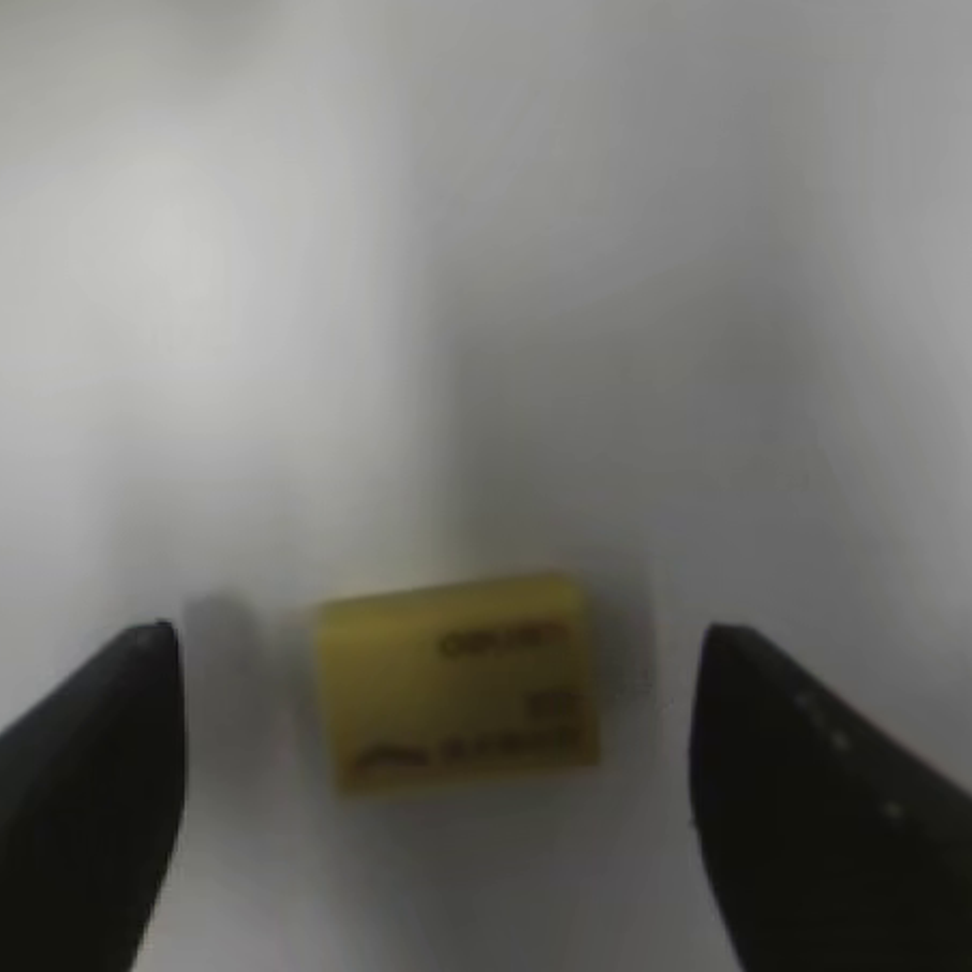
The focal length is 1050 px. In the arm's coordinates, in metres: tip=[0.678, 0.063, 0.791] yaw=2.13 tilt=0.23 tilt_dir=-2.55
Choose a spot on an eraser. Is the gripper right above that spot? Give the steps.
Eraser: pixel (460, 679)
Going straight down, the gripper lands at: (430, 687)
Gap right in the image ≈ 0.003 m
Gap up in the image ≈ 0.001 m
Image right, in the arm's axes = (cos(yaw), sin(yaw)) = (cos(2.13), sin(2.13)) = (-0.531, 0.848)
Image up, in the arm's axes = (-sin(yaw), cos(yaw)) = (-0.848, -0.531)
Move = gap right * image right + gap up * image up = 0.003 * (-0.531, 0.848) + 0.001 * (-0.848, -0.531) = (-0.002, 0.002) m
Goal = tip + move = (0.678, 0.063) + (-0.002, 0.002) = (0.676, 0.065) m
Length of the move = sqrt((-0.002)^2 + 0.002^2) = 0.003 m
Lined up (within 0.02 m)? 0.003 < 0.02, so yes
